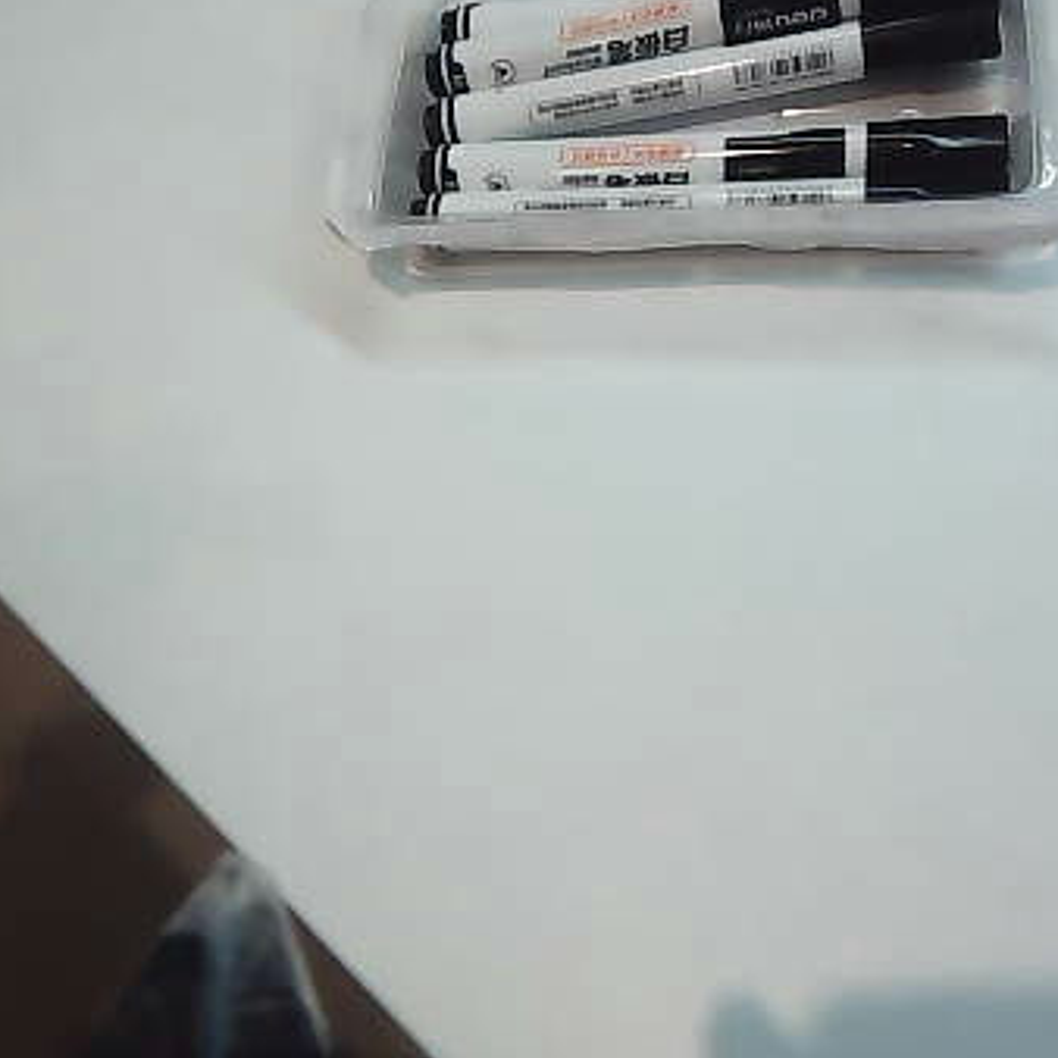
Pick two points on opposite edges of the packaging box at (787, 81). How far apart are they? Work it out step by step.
Actual size ≈ 17.4 cm
Opposite edges: (351, 130), (1051, 52)
Size in pixels = √((1051 - 351)² + (130 - 52)²) = 704 px
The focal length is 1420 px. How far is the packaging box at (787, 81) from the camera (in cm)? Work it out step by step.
Depth = focal length × actual size / size in pixels = 1420 × 17.4 / 704 = 35.1 cm
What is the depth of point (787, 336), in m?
0.34
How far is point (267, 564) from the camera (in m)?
0.35
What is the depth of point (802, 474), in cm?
32.4
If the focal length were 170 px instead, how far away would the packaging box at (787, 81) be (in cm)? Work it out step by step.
Depth = focal length × actual size / size in pixels = 170 × 17.4 / 704 = 4.2 cm
